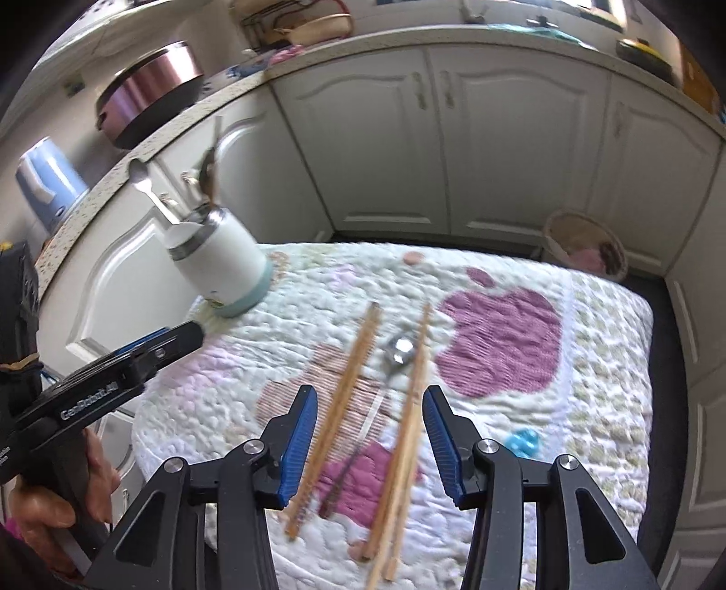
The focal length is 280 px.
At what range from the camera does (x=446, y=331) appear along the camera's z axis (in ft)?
0.848

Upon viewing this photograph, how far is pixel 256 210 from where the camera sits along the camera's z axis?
2.261 ft

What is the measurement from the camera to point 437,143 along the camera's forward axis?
2.104 ft

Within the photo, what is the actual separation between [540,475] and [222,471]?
0.093m

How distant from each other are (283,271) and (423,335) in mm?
212

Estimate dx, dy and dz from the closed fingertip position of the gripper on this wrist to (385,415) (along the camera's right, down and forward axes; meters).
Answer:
(0.016, 0.044, 0.104)

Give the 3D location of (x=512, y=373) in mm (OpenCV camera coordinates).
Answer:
(130, 45, 220)

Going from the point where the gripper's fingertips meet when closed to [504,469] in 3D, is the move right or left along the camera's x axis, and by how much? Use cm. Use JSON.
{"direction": "right", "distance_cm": 3.9}

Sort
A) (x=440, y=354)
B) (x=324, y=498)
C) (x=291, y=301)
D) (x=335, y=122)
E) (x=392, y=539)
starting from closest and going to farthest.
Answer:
(x=392, y=539) → (x=324, y=498) → (x=440, y=354) → (x=291, y=301) → (x=335, y=122)

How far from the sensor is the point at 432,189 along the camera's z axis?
789mm

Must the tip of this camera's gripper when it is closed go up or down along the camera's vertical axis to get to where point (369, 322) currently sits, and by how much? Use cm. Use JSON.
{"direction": "up", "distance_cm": 3.6}

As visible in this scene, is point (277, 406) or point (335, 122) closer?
point (277, 406)

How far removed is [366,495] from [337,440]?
55mm

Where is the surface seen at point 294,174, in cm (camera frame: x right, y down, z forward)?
(-23.0, -47.9, 80.1)

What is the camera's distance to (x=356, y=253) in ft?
1.110

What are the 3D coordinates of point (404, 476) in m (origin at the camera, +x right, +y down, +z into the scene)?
(0.031, 0.123, 0.197)

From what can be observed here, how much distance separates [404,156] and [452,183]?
16.5 cm

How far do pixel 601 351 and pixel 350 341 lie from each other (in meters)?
0.258

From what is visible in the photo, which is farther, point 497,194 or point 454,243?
point 454,243

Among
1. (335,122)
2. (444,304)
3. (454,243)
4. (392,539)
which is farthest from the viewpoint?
(454,243)

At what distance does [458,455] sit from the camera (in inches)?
2.93

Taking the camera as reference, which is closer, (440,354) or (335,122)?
(440,354)

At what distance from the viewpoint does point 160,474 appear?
0.055 meters

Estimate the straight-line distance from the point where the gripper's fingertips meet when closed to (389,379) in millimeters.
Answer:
123

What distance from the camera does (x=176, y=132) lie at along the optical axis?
373mm

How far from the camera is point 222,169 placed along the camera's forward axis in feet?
1.777

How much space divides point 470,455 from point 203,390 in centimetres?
31.9
